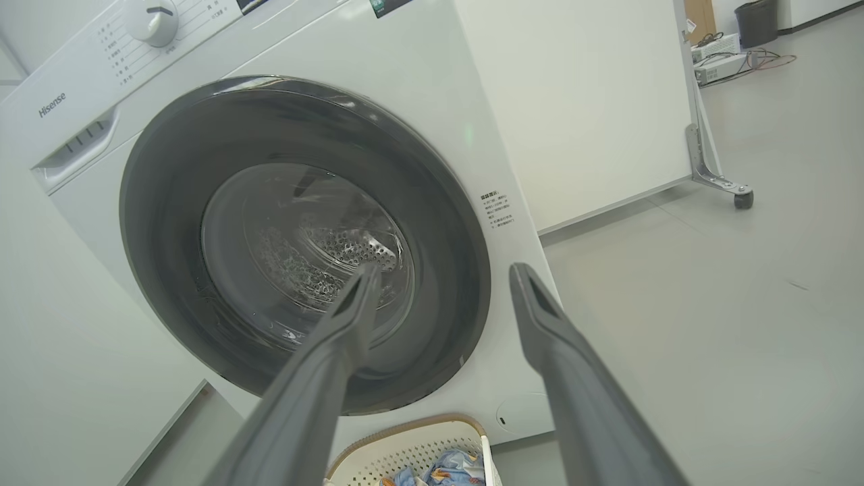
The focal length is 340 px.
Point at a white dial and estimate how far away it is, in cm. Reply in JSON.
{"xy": [152, 21], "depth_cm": 32.6}
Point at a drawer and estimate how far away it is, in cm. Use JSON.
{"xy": [74, 145], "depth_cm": 41.2}
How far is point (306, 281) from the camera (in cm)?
49.7
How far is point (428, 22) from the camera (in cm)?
31.9
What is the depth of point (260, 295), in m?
0.495
